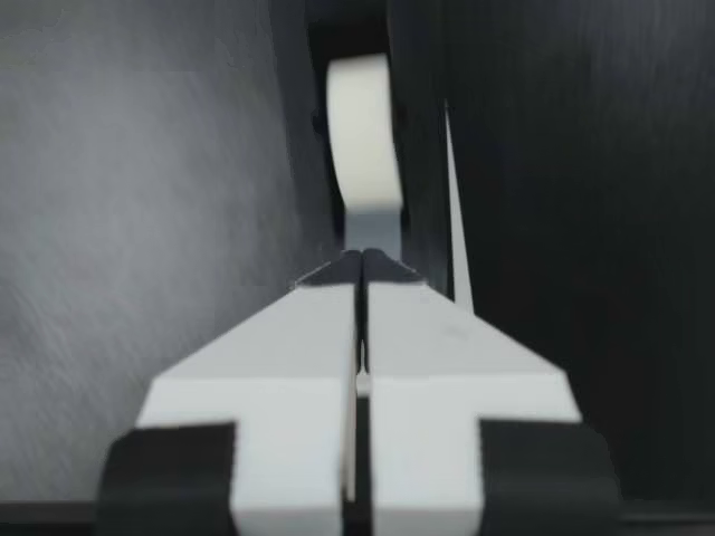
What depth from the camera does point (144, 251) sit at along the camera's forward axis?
296mm

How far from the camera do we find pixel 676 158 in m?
0.263

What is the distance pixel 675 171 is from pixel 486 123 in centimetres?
7.2

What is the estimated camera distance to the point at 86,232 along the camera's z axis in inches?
11.79

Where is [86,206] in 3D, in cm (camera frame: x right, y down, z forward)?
(-11.3, -3.0, 29.9)

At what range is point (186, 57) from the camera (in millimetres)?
292

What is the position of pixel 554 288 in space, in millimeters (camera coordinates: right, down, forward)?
(76, 4, 271)

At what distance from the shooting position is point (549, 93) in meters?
0.271

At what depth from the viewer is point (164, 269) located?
0.294 m

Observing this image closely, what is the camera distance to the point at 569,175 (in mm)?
269

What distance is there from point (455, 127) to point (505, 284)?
6.4cm

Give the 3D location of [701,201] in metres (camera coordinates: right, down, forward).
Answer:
(0.128, -0.028, 0.262)

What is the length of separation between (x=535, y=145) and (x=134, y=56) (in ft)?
0.549

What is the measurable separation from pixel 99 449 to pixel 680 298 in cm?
23.9

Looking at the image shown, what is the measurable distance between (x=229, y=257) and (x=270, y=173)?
1.49 inches

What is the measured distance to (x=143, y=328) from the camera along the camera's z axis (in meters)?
0.295

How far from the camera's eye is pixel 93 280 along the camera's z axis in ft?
0.981
